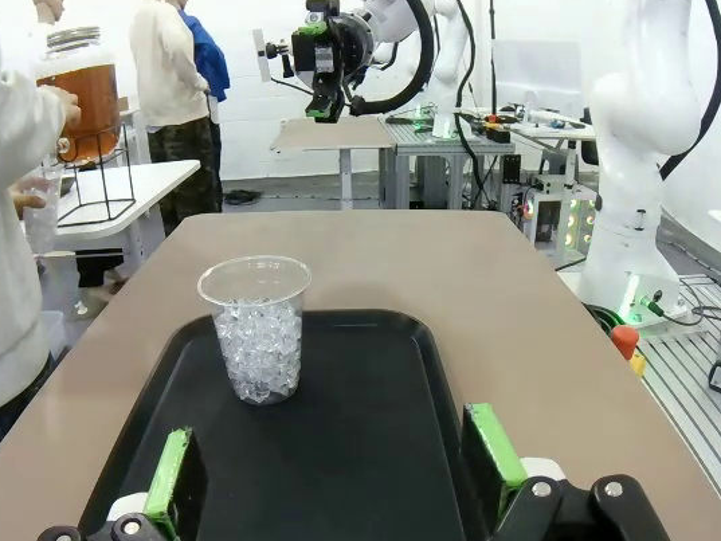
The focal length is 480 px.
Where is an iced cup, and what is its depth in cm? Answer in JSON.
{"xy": [253, 342], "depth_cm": 37.7}
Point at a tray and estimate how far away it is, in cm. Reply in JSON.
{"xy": [351, 466], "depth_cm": 34.3}
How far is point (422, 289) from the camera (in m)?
0.59
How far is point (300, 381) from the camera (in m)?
0.44
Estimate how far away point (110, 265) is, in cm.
239.0
